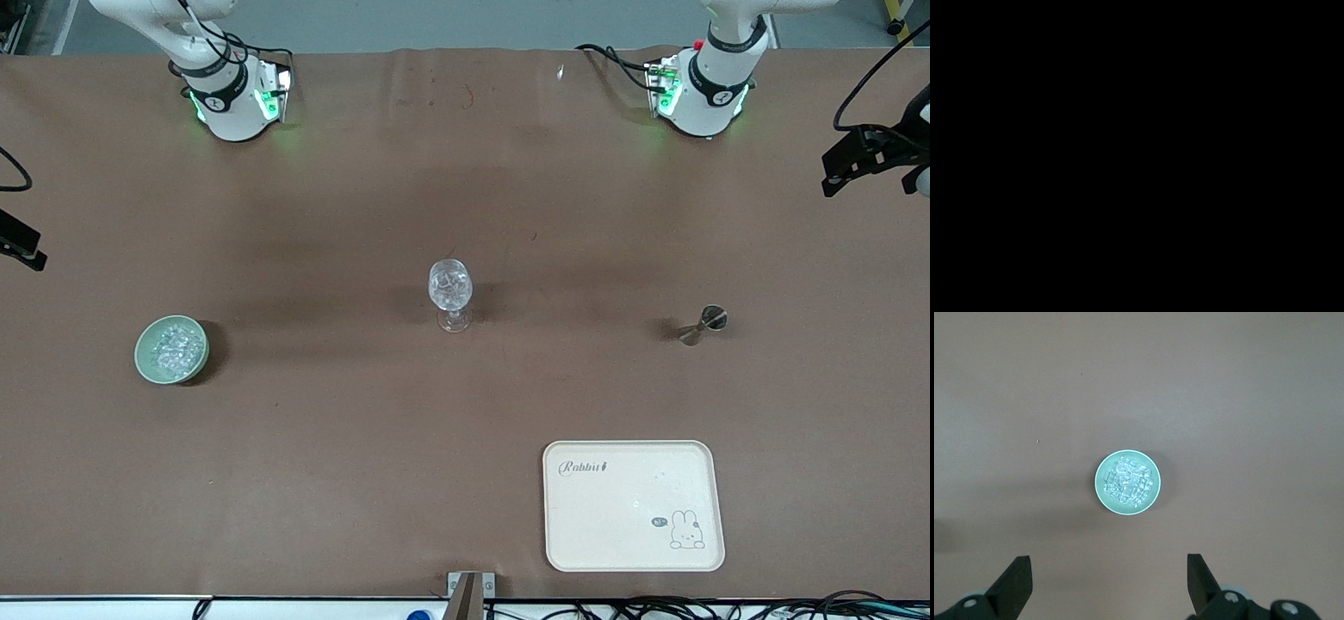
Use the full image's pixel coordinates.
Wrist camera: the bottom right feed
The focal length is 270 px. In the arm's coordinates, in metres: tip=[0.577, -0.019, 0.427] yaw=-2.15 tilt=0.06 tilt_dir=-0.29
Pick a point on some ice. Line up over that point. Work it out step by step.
Ice: pixel (1127, 479)
Going straight down, the gripper lands at: (1123, 480)
Error right in the picture ≈ 0.008 m
Error up in the picture ≈ 0.000 m
Picture right, in the arm's axes = (cos(yaw), sin(yaw)) = (cos(-2.15), sin(-2.15)) = (-0.547, -0.837)
Picture up, in the arm's axes = (-sin(yaw), cos(yaw)) = (0.837, -0.547)
Move = error right * picture right + error up * picture up = 0.008 * (-0.547, -0.837) + 0.000 * (0.837, -0.547) = (-0.004, -0.007) m
Goal = tip + move = (0.577, -0.019) + (-0.004, -0.007) = (0.573, -0.026) m
Distance to move = sqrt((-0.004)^2 + (-0.007)^2) = 0.008 m
Already lined up (within 0.02 m)? 0.008 < 0.02, so yes
